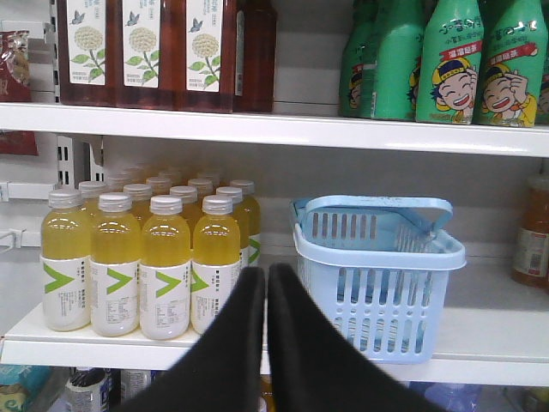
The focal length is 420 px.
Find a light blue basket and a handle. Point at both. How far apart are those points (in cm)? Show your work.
Light blue basket: pixel (376, 263), depth: about 46.7 cm
Handle: pixel (340, 201), depth: about 48.0 cm
Difference across the image: about 7.8 cm
Depth difference = 48.0 - 46.7 = 1.3 cm
Straight-line distance = sqrt(difference across the image^2 + depth difference^2) = sqrt(7.8^2 + 1.3^2) = 7.9 cm
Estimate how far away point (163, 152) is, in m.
0.851
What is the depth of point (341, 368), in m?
0.069
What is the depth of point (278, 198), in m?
0.866
